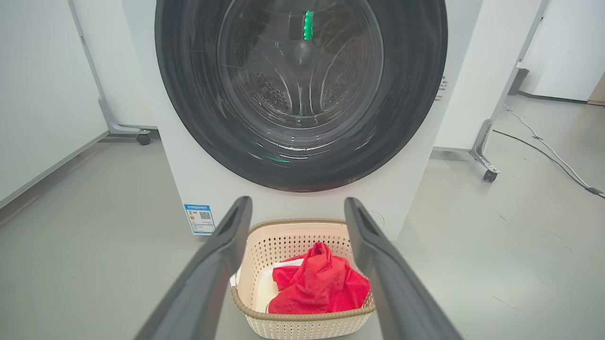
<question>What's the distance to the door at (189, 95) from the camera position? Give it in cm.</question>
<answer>39.9</answer>
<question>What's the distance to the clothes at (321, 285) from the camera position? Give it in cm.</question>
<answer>40.1</answer>
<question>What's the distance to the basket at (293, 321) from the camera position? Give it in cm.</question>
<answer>35.2</answer>
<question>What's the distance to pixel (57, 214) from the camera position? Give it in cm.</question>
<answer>67.1</answer>
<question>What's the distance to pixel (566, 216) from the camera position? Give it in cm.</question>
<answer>81.7</answer>
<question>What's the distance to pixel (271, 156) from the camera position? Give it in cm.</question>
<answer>45.7</answer>
